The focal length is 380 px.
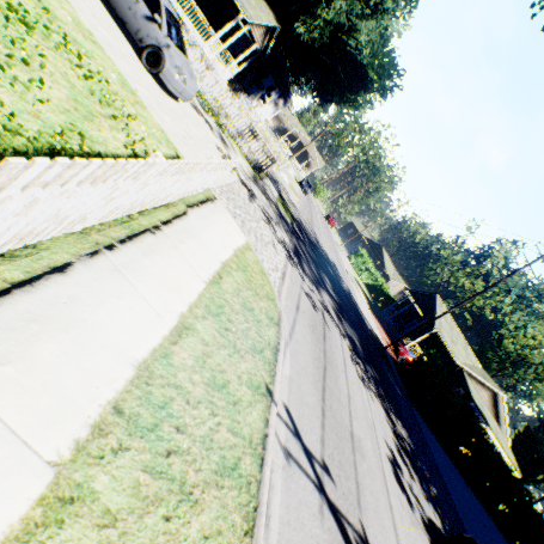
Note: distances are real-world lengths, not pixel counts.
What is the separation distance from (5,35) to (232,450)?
635cm

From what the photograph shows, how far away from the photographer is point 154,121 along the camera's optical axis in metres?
9.80

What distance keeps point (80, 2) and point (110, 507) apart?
463 inches

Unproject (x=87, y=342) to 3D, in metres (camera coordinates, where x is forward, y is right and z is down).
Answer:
(3.43, -1.58, 0.62)

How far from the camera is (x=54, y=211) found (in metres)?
3.17

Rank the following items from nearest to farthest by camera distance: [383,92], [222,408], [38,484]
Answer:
1. [38,484]
2. [222,408]
3. [383,92]

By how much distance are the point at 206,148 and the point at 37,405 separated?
462 inches

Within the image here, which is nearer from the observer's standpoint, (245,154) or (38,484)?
(38,484)

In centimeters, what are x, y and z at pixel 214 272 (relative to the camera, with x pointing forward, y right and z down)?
(700, -101, 2)

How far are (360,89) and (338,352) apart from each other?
27.9m

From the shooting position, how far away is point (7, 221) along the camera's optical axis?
272 cm

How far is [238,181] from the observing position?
15.0m

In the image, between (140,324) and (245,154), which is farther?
(245,154)

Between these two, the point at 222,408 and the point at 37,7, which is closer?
the point at 222,408

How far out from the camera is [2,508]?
2.16 metres

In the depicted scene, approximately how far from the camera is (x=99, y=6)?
11.9 metres

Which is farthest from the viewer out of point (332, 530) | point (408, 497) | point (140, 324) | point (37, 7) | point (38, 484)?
point (408, 497)

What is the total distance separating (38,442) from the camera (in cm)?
254

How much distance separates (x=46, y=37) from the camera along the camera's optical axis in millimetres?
6993

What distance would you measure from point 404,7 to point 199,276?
4180 centimetres

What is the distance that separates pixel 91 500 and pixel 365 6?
39.6 m

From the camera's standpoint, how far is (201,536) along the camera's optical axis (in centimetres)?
314

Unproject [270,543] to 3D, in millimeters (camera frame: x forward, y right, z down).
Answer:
(3992, -7, 2948)
